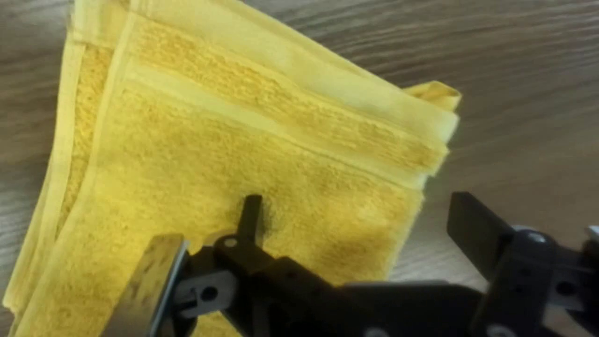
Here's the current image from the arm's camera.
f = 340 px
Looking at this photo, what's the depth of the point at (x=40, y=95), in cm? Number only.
15.2
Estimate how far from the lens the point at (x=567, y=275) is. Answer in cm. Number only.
10.4
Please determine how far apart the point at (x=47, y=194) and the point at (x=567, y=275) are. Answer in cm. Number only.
19.8
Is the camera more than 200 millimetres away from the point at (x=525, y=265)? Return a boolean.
False
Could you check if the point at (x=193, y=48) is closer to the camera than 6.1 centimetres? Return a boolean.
False
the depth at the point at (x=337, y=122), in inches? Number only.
6.4
